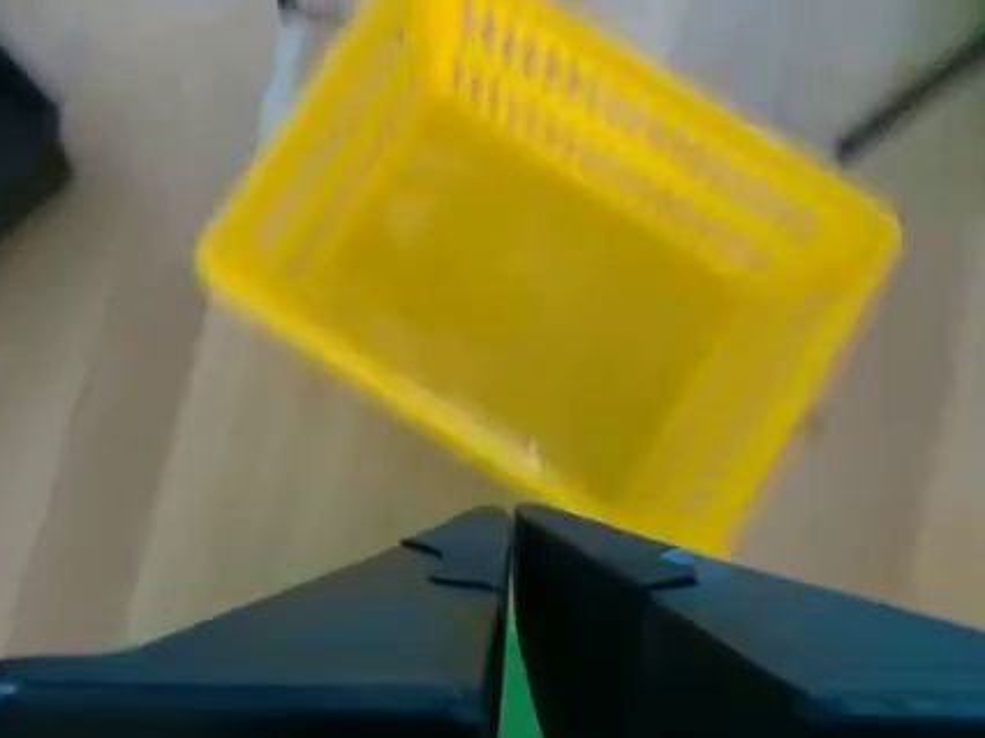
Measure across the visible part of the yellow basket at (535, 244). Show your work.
True size ~ 19.6 cm
Edges: (301, 106), (805, 407)
Size in the image = sqrt((805 - 301)**2 + (407 - 106)**2) = 587 px
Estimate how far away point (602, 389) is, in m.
0.310
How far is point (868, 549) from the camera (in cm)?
32.3
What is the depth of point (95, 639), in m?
0.294
